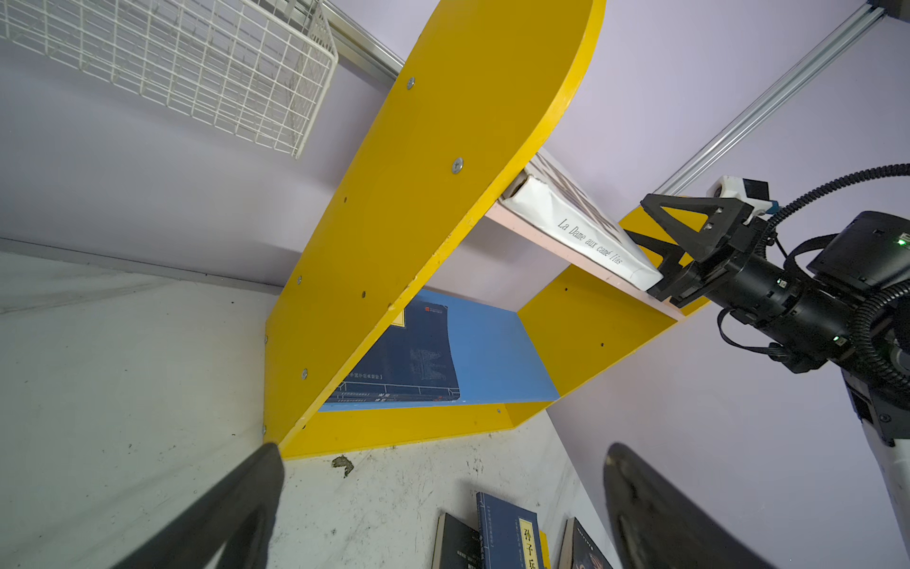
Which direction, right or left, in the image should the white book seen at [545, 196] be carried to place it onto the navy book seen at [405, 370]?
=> Left
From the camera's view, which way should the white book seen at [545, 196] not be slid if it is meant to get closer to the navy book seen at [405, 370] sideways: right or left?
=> Right
